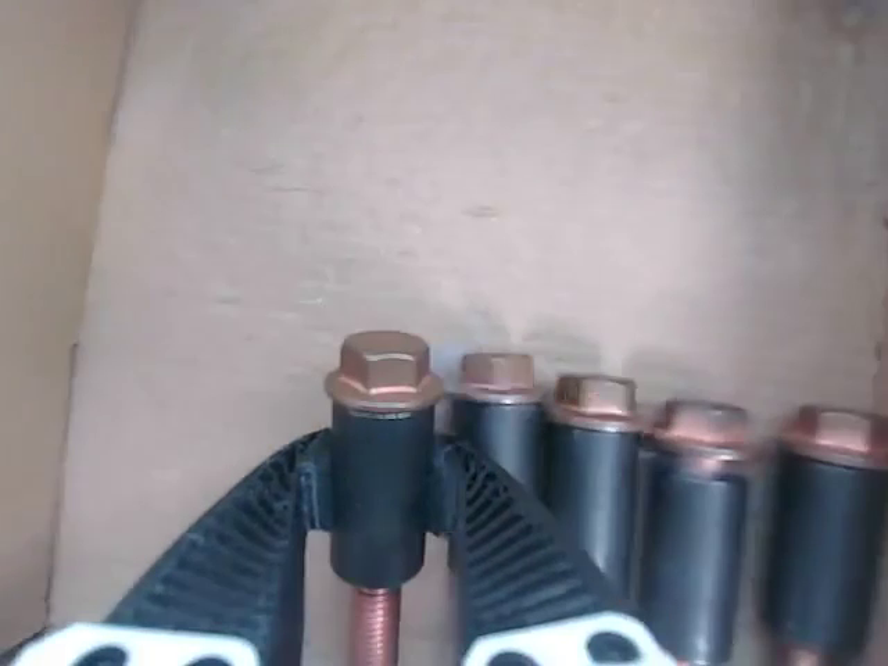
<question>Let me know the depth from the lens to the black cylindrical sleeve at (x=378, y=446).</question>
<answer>0.110 m</answer>
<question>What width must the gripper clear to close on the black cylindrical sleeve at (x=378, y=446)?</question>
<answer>0.017 m</answer>
